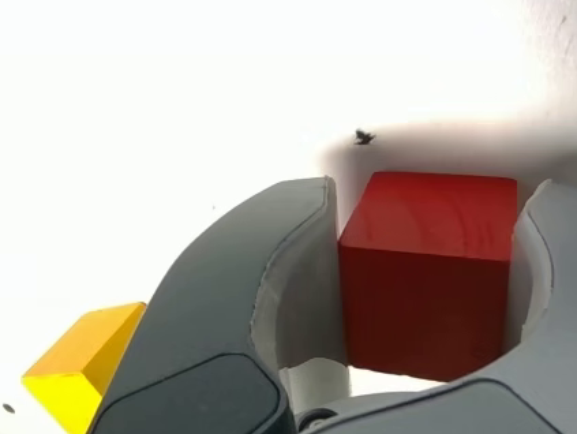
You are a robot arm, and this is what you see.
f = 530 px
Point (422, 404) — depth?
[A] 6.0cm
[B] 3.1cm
[A]
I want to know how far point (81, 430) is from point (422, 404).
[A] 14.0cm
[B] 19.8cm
[B]
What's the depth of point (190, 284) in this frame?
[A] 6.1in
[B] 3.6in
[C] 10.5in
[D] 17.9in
[B]
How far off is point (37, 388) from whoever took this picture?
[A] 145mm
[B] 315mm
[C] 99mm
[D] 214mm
[D]
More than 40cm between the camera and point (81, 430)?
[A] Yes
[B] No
[B]
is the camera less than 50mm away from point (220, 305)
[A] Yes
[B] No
[B]
